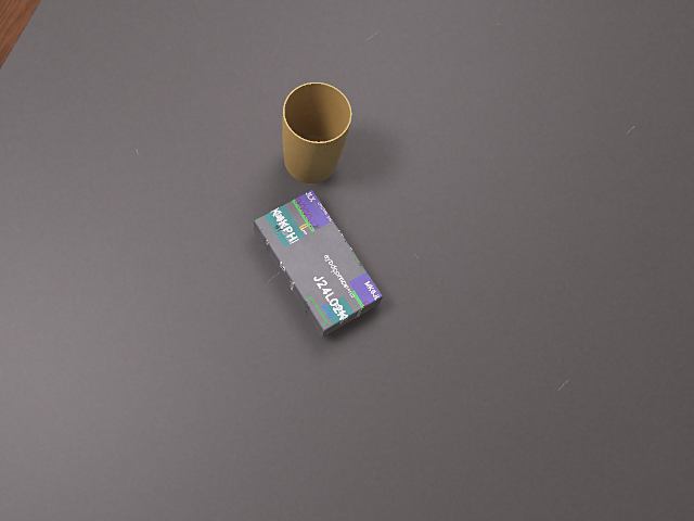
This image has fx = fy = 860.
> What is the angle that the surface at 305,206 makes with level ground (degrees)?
0
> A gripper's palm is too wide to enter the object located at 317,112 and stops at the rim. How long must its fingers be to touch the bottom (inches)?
3.3
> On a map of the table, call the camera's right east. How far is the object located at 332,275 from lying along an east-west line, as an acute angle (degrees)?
57
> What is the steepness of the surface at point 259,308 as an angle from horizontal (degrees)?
0
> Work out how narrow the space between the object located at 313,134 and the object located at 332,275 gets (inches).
0.6
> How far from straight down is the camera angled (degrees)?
21
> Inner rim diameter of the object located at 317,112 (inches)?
2.2
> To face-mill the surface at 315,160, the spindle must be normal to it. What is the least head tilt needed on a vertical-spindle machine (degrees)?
88
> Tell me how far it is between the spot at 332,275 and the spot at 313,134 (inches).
5.8
